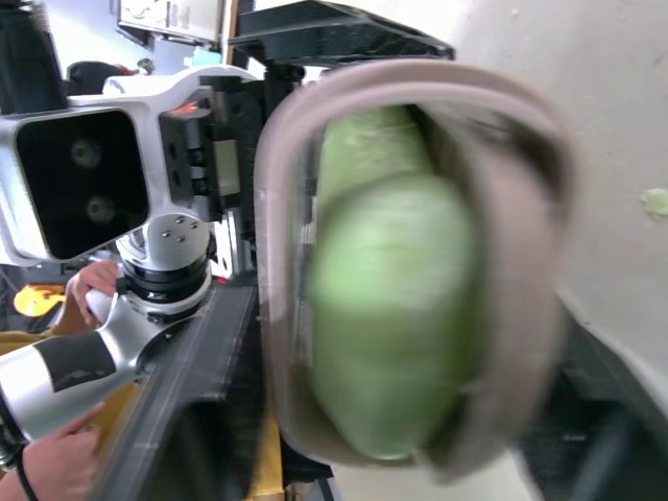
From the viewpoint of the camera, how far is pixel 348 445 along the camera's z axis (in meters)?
0.070

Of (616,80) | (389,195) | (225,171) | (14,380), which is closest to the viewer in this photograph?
(389,195)

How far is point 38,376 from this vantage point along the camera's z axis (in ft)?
0.961

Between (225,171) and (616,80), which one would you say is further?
(225,171)

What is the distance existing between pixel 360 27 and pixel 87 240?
0.321ft

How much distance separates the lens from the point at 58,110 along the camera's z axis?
11.7cm

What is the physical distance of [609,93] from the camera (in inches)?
3.82

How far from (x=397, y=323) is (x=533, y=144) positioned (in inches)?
1.43

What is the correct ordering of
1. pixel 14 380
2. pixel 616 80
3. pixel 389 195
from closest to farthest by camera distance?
pixel 389 195
pixel 616 80
pixel 14 380

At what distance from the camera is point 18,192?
0.343ft

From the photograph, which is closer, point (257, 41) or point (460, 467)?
point (460, 467)

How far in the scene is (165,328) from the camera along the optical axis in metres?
0.322

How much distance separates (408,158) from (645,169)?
0.064 m

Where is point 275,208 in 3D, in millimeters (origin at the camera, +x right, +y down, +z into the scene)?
(-9, -7, 63)

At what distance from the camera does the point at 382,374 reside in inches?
2.29

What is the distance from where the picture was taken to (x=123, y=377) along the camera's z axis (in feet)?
1.071

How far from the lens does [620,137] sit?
0.095m

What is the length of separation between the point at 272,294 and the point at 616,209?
0.086m

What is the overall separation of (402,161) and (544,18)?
8.4cm

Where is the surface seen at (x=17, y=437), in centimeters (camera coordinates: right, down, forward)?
(-22.3, 13.0, 28.2)

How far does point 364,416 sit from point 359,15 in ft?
0.256

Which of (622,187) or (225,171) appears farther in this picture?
(225,171)

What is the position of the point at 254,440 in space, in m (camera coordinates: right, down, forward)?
(-0.013, 0.030, 0.064)
